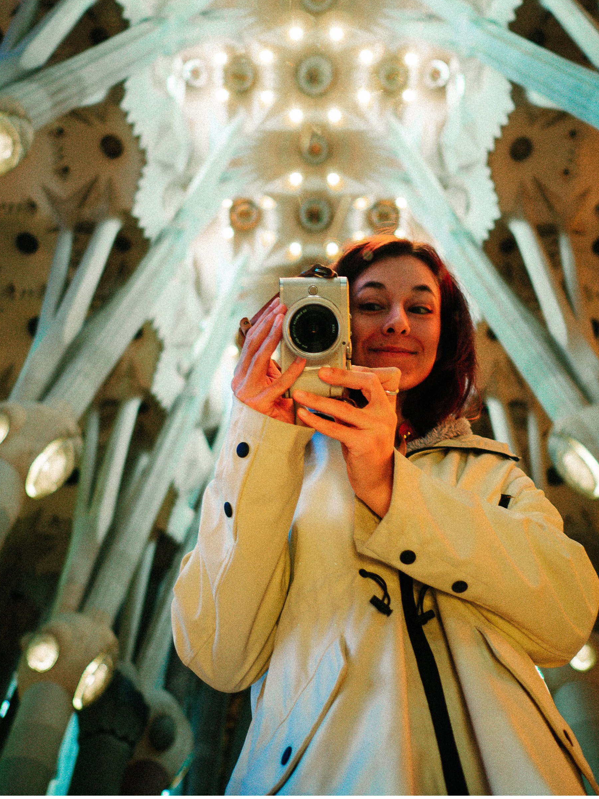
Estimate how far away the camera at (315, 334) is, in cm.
72.8
